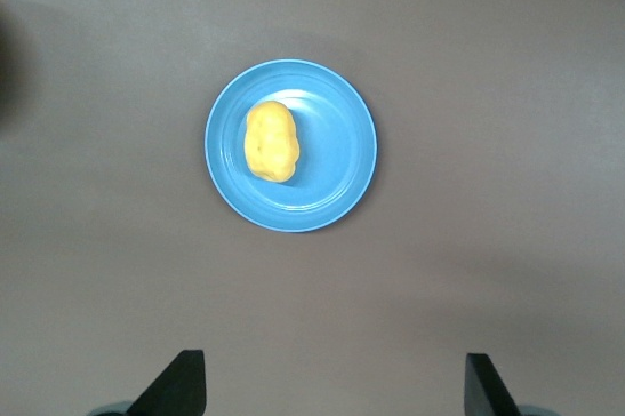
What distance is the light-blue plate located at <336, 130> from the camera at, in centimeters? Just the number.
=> 52.3
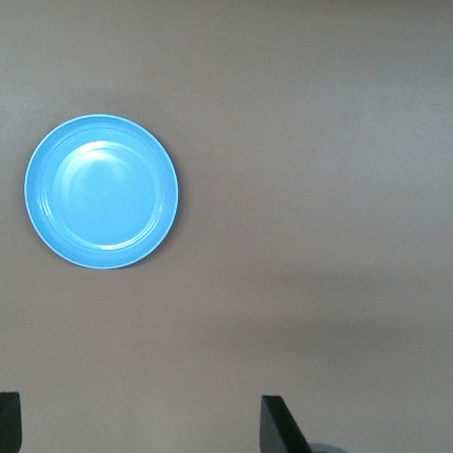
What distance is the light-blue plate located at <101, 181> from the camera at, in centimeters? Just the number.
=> 53.9
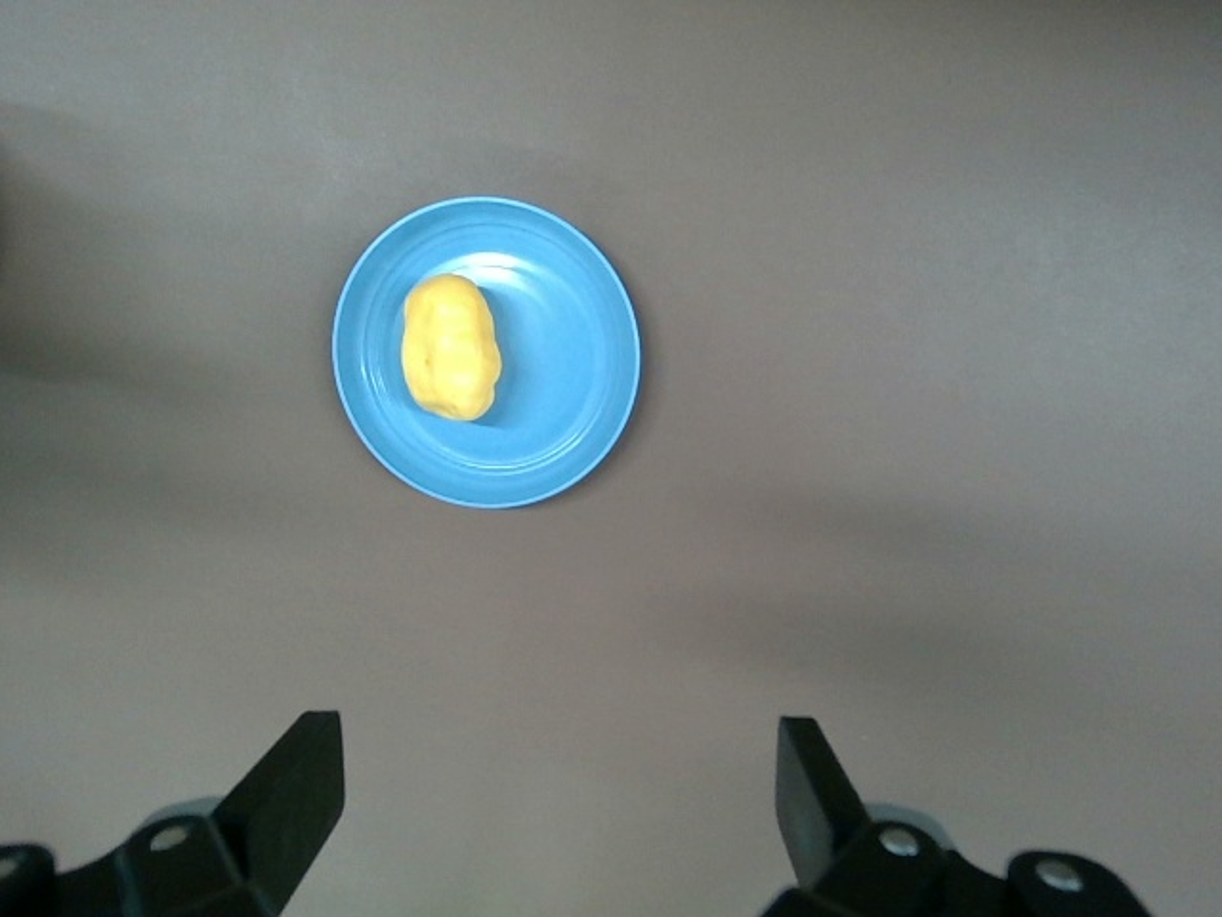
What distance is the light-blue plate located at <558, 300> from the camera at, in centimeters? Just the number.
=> 48.2
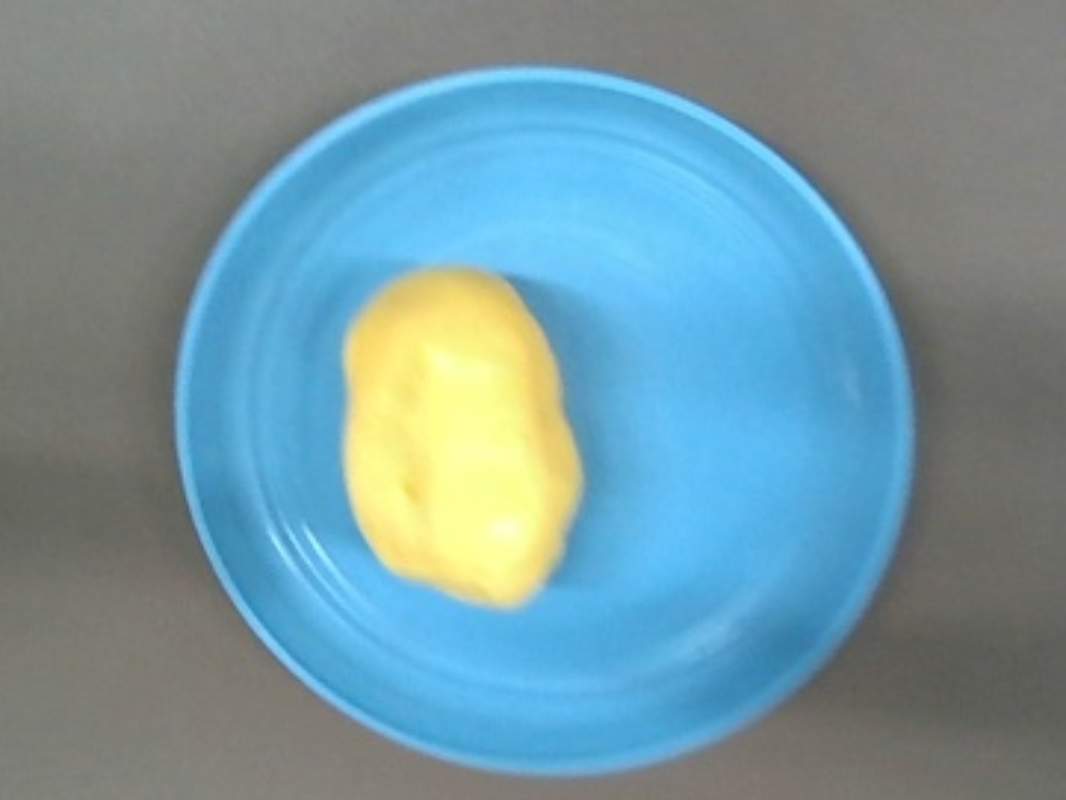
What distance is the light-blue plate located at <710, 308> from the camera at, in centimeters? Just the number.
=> 31.2
